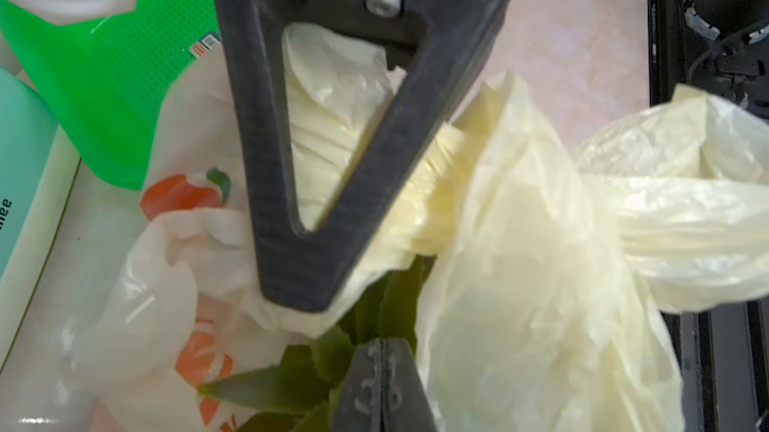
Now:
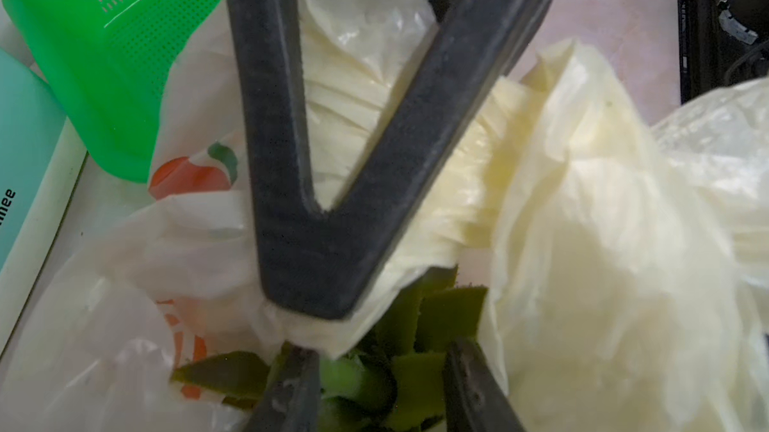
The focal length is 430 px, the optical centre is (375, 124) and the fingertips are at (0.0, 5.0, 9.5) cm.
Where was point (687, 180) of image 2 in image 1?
[588, 197]
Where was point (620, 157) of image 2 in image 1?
[536, 183]
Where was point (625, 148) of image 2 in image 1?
[541, 175]
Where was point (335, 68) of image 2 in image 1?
[315, 116]
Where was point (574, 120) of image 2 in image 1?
[501, 155]
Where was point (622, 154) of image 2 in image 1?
[538, 181]
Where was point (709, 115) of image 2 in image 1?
[620, 137]
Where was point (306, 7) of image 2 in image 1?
[290, 63]
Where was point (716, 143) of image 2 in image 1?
[623, 160]
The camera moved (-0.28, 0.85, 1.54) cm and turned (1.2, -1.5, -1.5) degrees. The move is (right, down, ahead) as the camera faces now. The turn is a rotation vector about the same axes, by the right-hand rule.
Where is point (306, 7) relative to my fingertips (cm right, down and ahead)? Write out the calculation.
Match in image 1: (290, 63)
Lens distortion: small
Corrected for the turn = (290, 63) rotated by (-1.2, 1.5, 1.5) degrees = (303, 70)
Parallax in y = 70 - 7 = 63 px
Pixels from centre = 70 - 124 = -54 px
Depth = (focal length * move down - pixels from centre * move ahead) / parallax = (430 * 0.85 - (-54) * 1.54) / 63 = (365.5 - (-83.16)) / 63 = 448.66 / 63 = 7.1 cm
Right of the camera = (x - centre x) * depth / focal length = (306 - 375) * 7.1 / 430 = -1.1 cm
Down from the camera = (y - centre y) * depth / focal length = (7 - 124) * 7.1 / 430 = -1.9 cm
From the fingertips = (right, down, depth) - fingertips = (-1.1, -1.9, 7.1) - (0.0, 5.0, 9.5) = (-1.1, -6.9, -2.4) cm
Between the fingers? no
